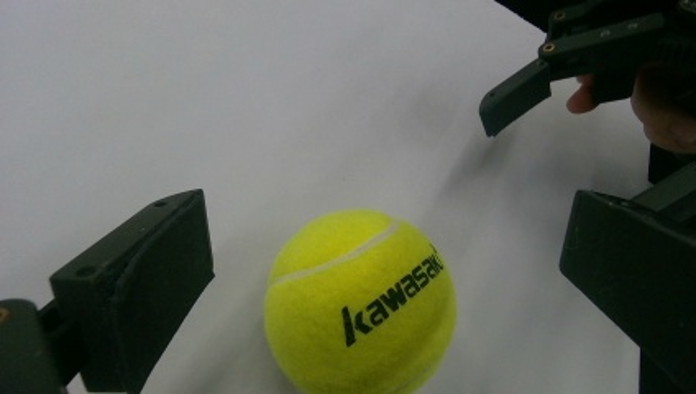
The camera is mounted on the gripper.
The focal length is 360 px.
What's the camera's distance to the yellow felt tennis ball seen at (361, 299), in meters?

Its depth is about 0.096 meters.

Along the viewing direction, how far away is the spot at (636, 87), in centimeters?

Roughly 19.2 centimeters.

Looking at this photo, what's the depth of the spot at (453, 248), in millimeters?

About 194 millimeters from the camera.

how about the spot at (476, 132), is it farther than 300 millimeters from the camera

No

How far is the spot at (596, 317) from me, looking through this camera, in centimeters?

Maybe 19.8 centimeters.

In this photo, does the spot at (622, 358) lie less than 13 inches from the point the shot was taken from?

Yes

